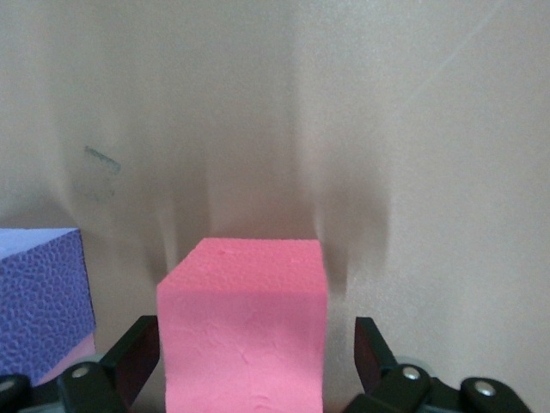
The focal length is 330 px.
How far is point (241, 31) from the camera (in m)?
0.149
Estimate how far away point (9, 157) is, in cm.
16.9
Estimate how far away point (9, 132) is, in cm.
16.6
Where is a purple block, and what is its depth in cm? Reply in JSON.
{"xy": [46, 313], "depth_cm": 15.1}
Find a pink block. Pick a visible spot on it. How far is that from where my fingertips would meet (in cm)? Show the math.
Where the fingertips would meet: pixel (256, 336), depth ~ 16.4 cm
Pink block: pixel (243, 301), depth ~ 11.2 cm
Forward = object depth - fingertip depth = 11.2 - 16.4 = -5.2 cm
Right of the fingertips ~ -0.1 cm
Down from the fingertips ~ -3.1 cm
Distance = sqrt(forward**2 + right**2 + down**2) = sqrt((-5.2)**2 + (-0.1)**2 + (-3.1)**2) = 6.1 cm
